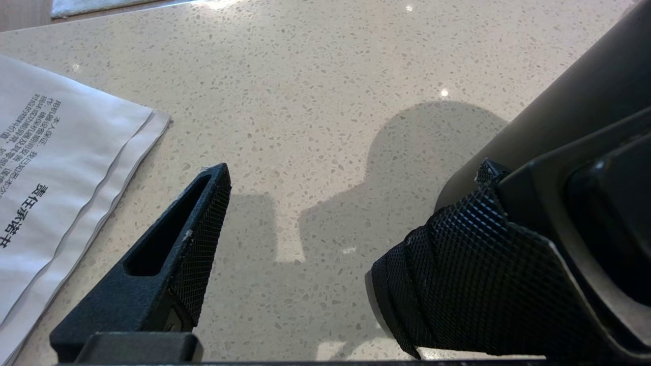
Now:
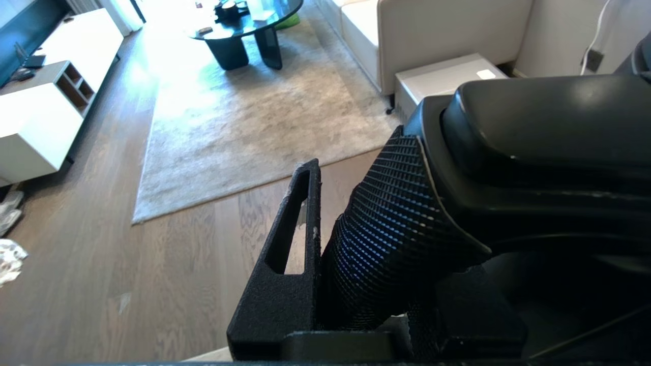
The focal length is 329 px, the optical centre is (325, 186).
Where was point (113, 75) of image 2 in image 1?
out of view
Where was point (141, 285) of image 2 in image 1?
hidden
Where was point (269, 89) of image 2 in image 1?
out of view
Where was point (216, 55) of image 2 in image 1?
out of view
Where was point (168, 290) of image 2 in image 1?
hidden
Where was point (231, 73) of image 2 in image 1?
out of view
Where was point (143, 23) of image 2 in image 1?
out of view
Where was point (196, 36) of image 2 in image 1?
out of view
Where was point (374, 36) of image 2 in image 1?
out of view
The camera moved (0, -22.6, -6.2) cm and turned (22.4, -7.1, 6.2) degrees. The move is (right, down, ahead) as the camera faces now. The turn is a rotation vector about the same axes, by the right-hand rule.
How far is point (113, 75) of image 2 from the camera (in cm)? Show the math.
Match in image 1: out of view, so can't triangulate
Estimated depth ≈ 319.5 cm
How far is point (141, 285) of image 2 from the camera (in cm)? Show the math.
Match in image 1: hidden, so can't triangulate
Estimated depth ≈ 152.7 cm
